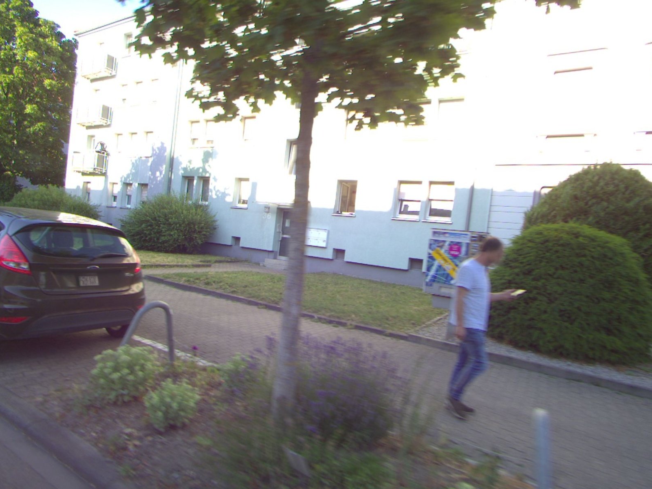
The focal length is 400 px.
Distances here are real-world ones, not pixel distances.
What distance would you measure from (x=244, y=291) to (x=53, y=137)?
970 inches

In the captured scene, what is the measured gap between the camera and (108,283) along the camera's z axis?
425 cm

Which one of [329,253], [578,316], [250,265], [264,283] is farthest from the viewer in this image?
[250,265]

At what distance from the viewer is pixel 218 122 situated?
3.25 m

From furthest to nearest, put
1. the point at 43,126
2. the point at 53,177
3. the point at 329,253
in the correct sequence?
the point at 53,177 → the point at 43,126 → the point at 329,253

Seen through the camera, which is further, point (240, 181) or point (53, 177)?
point (53, 177)

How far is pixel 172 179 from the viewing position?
20.8 meters

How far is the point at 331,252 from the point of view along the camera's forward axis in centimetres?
1580

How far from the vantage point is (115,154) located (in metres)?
23.3

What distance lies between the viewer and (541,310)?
247 inches

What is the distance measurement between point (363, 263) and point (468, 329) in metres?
11.4

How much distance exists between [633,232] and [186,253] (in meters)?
16.0

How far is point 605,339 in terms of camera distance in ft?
19.2

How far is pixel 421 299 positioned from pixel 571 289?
15.9 feet

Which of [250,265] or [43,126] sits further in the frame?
[43,126]

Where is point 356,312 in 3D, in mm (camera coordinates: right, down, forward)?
(590, 1267, 7786)

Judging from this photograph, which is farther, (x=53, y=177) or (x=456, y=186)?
(x=53, y=177)

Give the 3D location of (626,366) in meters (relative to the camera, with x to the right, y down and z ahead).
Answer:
(4.44, 1.74, 5.98)

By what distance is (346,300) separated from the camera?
29.9 feet

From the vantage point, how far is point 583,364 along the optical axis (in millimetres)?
5952

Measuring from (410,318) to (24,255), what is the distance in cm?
619

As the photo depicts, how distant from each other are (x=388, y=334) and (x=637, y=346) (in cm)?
360

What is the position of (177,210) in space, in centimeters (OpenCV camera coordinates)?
(-635, -139, 1704)
